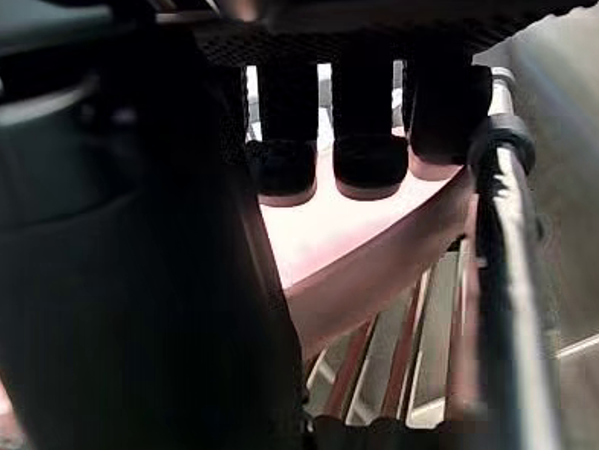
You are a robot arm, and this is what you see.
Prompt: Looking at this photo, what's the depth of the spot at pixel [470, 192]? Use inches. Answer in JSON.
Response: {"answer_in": 4.5}

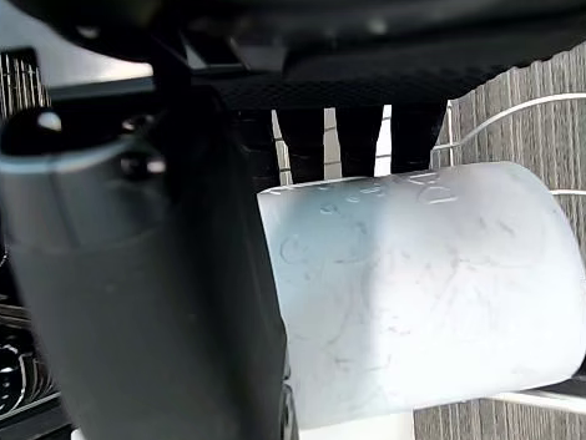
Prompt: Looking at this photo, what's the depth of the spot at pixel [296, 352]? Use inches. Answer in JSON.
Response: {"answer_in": 3.6}

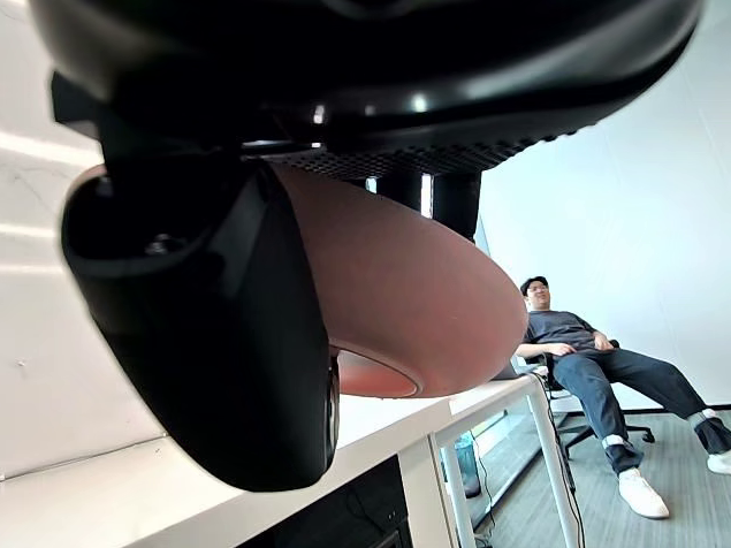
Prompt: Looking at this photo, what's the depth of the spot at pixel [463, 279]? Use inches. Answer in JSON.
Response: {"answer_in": 3.3}

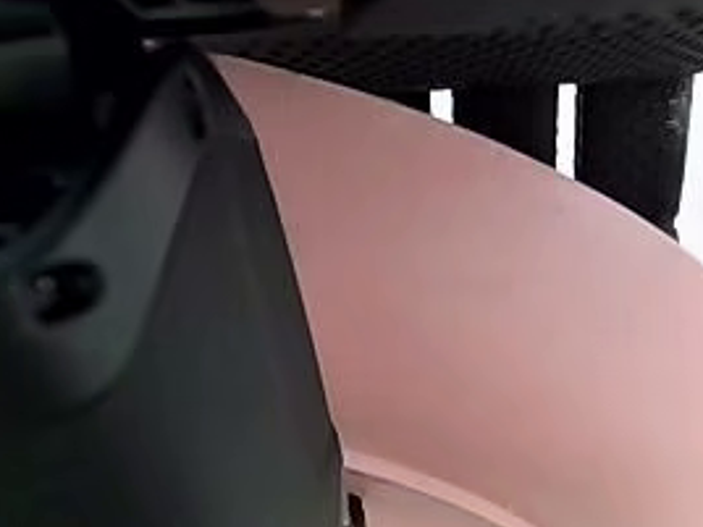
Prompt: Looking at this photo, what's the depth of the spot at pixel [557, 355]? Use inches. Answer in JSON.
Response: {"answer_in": 3.7}

